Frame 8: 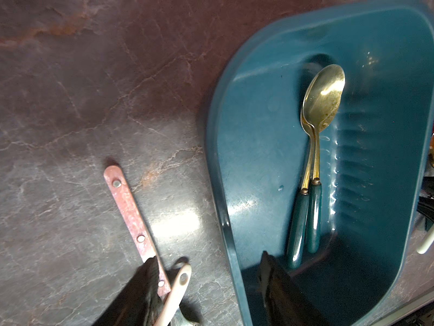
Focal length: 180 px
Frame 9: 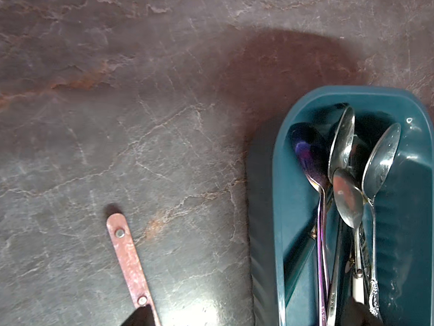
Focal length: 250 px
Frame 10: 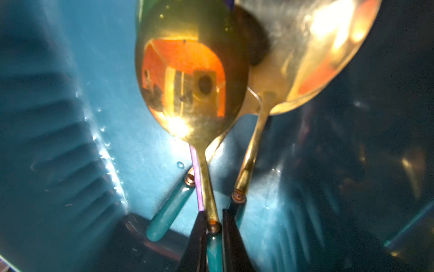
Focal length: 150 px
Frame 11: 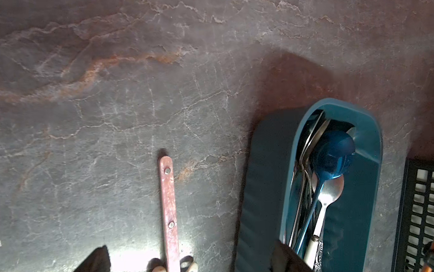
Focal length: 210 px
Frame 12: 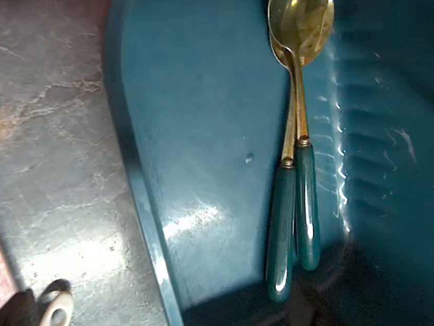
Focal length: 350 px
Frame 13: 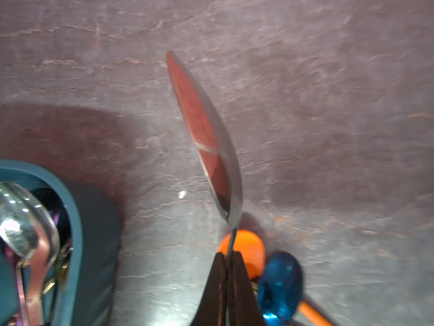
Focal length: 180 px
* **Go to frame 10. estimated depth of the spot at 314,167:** 82 mm
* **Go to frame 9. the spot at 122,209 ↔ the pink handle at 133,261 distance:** 33 mm
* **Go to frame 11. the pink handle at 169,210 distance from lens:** 183 mm
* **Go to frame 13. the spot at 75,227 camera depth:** 115 mm
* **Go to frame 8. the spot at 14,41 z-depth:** 96 mm
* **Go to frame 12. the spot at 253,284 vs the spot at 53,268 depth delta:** 69 mm
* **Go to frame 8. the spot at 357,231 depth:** 209 mm
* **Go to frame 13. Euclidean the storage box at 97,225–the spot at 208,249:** 90 mm
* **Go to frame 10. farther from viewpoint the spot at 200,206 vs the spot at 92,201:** the spot at 92,201
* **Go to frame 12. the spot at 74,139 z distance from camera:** 165 mm
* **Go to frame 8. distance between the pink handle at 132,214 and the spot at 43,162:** 65 mm
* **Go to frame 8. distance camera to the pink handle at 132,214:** 135 mm
